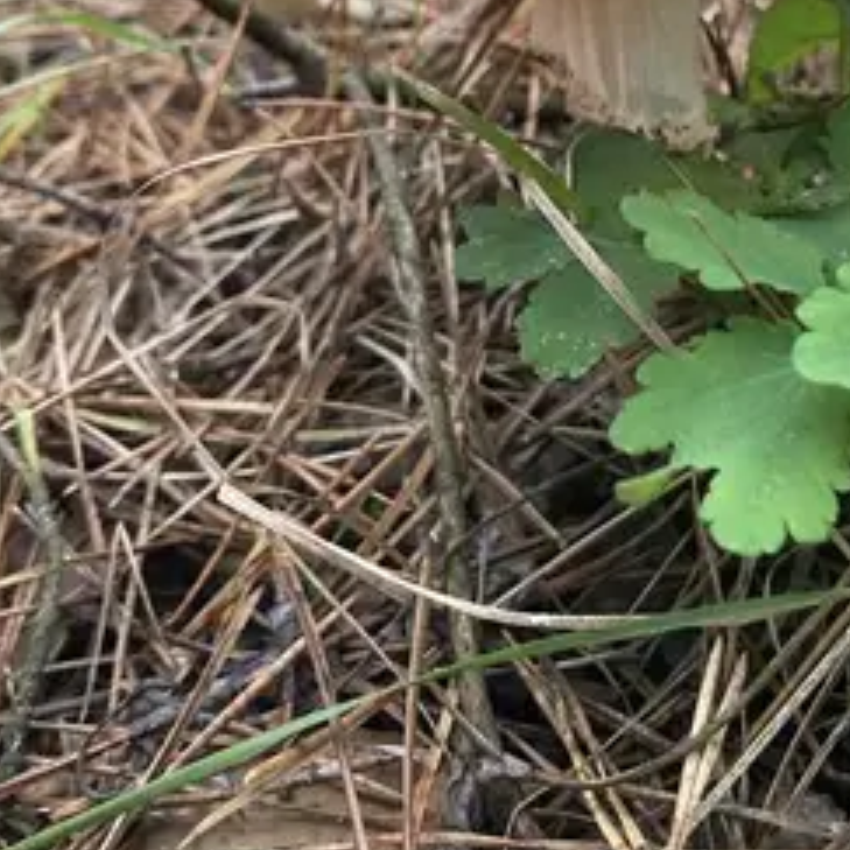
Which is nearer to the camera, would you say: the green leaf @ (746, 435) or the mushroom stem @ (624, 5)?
green leaf
